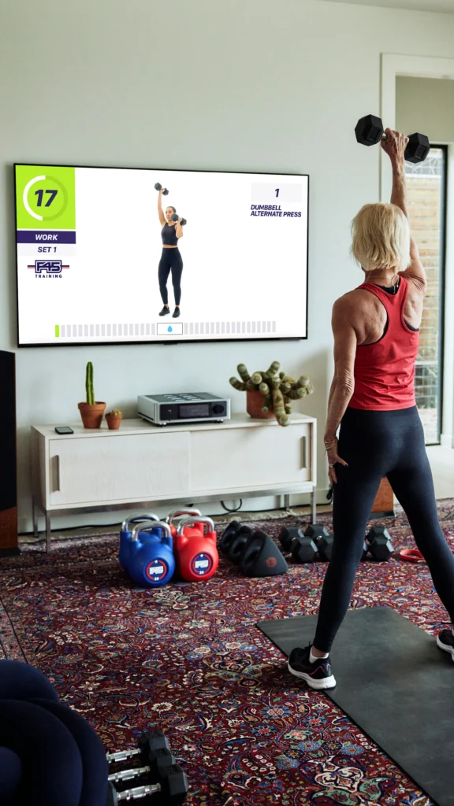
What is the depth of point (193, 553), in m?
3.576
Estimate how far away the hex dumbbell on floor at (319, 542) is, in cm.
393.9
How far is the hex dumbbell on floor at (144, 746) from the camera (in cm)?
207.2
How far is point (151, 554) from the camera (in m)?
3.506
